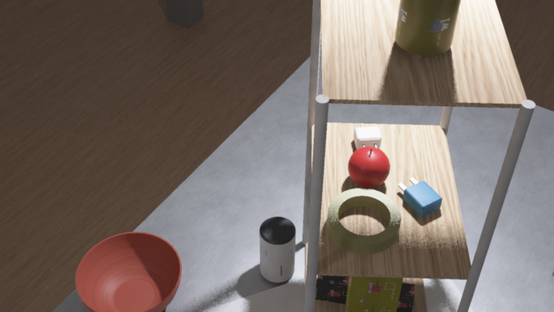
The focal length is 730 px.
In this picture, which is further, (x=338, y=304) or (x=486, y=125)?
(x=486, y=125)

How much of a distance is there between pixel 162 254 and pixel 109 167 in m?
1.555

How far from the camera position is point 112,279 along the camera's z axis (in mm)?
1378

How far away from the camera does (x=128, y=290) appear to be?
1369mm

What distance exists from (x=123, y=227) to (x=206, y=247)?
127.0 centimetres

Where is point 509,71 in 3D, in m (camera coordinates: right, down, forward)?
(0.264, -0.096, 0.833)

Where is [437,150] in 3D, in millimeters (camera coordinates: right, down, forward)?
(260, -9, 1189)

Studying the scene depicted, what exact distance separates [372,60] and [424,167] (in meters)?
0.362

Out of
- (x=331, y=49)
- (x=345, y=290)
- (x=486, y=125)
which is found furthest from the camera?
(x=486, y=125)

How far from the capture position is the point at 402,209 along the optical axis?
1097 mm

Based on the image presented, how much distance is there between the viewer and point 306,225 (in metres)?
1.413

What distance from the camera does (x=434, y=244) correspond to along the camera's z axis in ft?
3.445

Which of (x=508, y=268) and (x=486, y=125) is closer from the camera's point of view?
(x=508, y=268)

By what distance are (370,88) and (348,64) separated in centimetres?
4.7

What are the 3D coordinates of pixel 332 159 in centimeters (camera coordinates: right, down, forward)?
(8.8, 0.5, 117.3)

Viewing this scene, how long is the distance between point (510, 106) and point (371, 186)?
34.3cm

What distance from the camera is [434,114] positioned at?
1737 millimetres

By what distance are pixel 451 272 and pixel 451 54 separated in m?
0.323

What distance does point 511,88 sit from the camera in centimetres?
81.2

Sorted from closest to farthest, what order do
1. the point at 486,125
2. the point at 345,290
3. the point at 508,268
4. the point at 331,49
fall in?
the point at 331,49
the point at 345,290
the point at 508,268
the point at 486,125

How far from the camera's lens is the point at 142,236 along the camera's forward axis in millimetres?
1379

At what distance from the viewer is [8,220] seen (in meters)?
2.666
